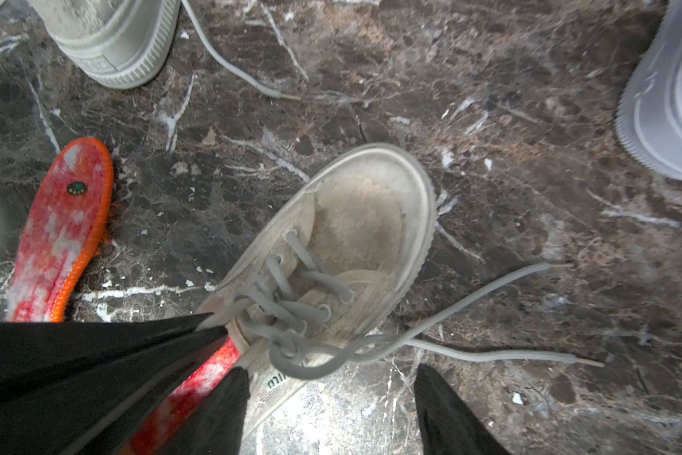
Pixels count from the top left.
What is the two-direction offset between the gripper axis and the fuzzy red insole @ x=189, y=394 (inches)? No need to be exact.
left 4 inches / down 4 inches
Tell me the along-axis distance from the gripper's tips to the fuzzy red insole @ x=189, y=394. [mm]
53 millimeters
